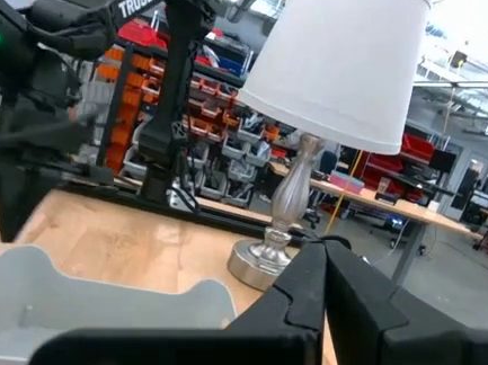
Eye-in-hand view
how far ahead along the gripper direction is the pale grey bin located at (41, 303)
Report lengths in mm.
That'd be 159 mm.

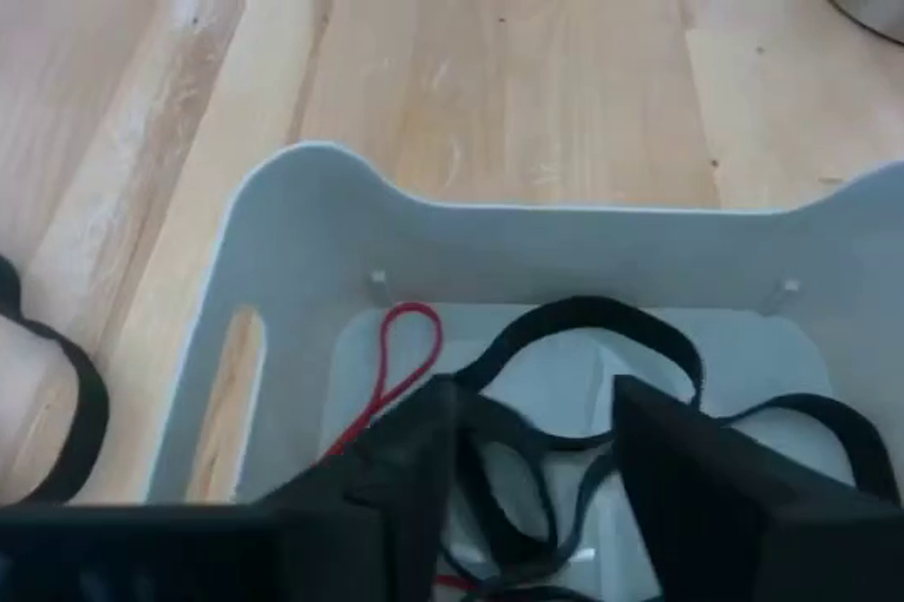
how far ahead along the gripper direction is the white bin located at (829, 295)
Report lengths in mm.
That'd be 64 mm.

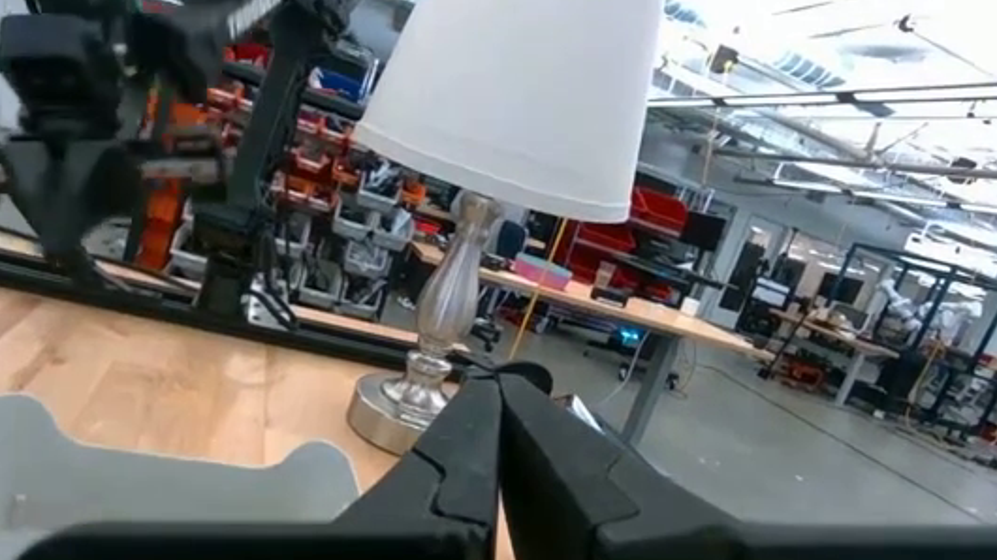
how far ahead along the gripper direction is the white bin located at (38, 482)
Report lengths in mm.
That'd be 160 mm.

